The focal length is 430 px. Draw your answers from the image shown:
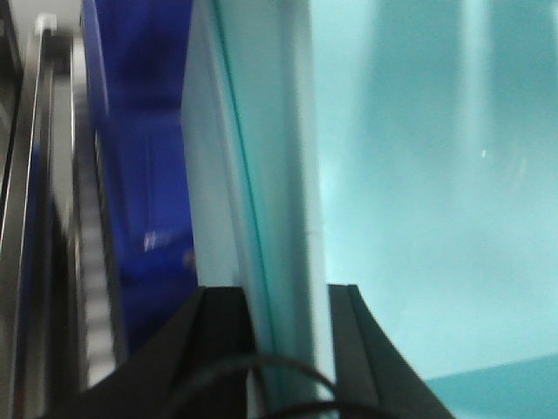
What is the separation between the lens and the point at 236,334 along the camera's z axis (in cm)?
8.9

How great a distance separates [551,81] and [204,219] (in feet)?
0.69

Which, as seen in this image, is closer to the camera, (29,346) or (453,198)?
(453,198)

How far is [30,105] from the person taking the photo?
632 millimetres

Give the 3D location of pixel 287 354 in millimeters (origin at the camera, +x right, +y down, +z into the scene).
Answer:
(4, 33, 86)

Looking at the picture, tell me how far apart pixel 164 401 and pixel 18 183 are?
1.609 feet

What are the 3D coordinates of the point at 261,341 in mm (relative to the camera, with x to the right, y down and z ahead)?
(-2, 32, 91)

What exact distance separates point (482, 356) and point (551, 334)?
0.05 m

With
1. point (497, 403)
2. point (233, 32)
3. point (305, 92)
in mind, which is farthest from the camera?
point (497, 403)

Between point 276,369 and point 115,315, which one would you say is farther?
point 115,315

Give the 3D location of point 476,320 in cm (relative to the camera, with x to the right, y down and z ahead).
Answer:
(10.5, 6.6, 22.0)

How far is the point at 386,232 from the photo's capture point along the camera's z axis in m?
0.21

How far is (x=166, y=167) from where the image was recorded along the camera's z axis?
0.43 metres

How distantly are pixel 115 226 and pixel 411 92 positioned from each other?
38.2 cm

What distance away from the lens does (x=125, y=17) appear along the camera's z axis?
645 mm

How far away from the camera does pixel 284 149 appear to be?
0.276 ft

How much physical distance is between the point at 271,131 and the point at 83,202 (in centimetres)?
49.5

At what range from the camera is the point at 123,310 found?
0.46 m

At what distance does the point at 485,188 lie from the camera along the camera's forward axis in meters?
0.23

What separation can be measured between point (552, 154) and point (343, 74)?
5.02 inches

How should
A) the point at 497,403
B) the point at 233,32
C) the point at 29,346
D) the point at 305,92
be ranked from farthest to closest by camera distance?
the point at 29,346, the point at 497,403, the point at 233,32, the point at 305,92

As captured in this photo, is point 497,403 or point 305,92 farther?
point 497,403

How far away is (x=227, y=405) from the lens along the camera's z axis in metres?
0.07
